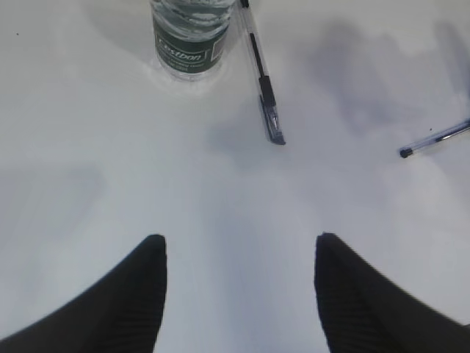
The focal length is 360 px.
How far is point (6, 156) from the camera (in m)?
0.303
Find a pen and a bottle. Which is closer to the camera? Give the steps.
Pen: pixel (266, 95), depth ≈ 34.1 cm
Bottle: pixel (189, 27), depth ≈ 24.8 cm
Depths: 24.8 < 34.1
Answer: bottle
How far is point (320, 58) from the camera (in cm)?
36.3
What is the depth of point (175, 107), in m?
0.332
